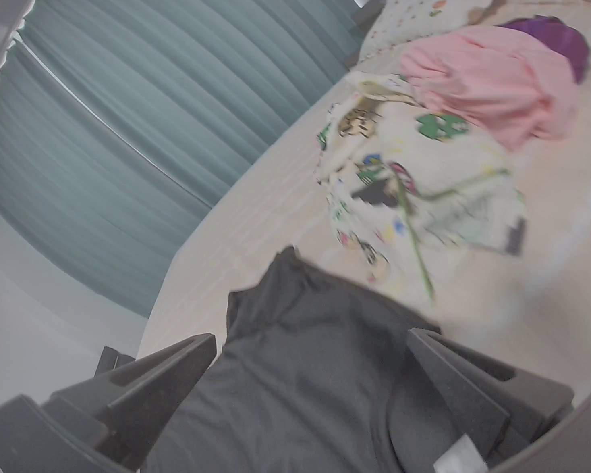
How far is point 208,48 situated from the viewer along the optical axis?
93.4 cm

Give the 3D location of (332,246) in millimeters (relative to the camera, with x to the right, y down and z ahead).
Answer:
(44, 12, 240)

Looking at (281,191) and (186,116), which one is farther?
(186,116)

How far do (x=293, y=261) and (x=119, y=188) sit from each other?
5.759ft

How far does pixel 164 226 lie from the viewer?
1552mm

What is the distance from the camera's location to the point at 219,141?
127.5 centimetres

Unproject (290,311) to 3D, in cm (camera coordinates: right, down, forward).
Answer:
(-0.5, 7.8, 21.0)

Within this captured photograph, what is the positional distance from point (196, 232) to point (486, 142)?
1.235m

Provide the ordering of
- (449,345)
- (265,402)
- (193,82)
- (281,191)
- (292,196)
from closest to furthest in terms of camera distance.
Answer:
1. (449,345)
2. (265,402)
3. (292,196)
4. (281,191)
5. (193,82)

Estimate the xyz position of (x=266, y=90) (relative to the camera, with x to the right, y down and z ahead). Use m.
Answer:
(-0.192, -0.922, 1.154)

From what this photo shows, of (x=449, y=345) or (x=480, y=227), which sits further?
(x=480, y=227)

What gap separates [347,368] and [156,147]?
1.602 meters

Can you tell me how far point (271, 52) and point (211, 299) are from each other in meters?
1.404

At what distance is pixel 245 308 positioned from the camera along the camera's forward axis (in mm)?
251

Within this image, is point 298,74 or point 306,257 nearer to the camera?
point 306,257

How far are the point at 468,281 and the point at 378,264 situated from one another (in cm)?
7.2

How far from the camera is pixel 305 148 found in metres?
0.543

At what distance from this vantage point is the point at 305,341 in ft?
0.594

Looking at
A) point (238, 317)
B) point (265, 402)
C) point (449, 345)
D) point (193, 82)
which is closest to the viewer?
point (449, 345)

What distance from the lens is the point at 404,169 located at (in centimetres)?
13.7

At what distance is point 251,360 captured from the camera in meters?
0.206

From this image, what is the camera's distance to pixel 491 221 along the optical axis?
0.339ft

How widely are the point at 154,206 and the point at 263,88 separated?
1.171 metres
